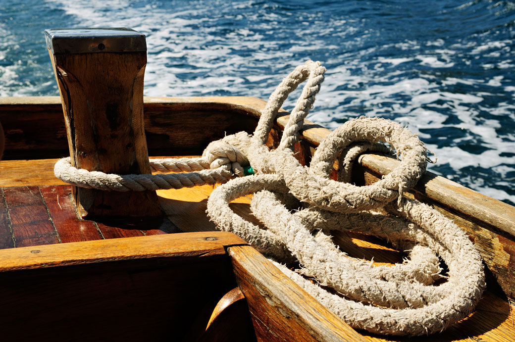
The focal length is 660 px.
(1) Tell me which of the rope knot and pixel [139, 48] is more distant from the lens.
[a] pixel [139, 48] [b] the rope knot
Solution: [b]
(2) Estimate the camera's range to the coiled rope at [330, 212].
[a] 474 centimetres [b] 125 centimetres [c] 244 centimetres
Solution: [b]
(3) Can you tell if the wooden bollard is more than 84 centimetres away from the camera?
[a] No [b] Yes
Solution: [b]
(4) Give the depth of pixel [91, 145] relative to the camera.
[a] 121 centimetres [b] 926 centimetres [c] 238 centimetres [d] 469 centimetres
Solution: [a]
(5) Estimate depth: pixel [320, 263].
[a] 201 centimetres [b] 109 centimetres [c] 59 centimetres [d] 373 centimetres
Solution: [b]
